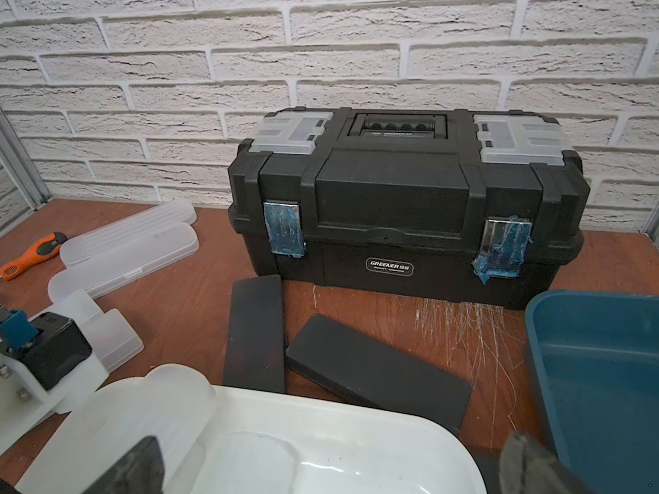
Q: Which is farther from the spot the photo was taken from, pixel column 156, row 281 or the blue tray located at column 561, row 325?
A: I'd go with pixel column 156, row 281.
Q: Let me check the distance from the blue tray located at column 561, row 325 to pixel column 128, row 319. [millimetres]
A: I'd say 547 millimetres.
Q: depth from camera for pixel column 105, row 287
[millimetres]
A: Looks like 542 millimetres.
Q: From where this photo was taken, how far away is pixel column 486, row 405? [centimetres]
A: Around 37.2 centimetres.
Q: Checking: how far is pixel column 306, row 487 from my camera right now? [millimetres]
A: Around 320 millimetres.
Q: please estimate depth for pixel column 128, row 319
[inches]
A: 19.7 inches from the camera.
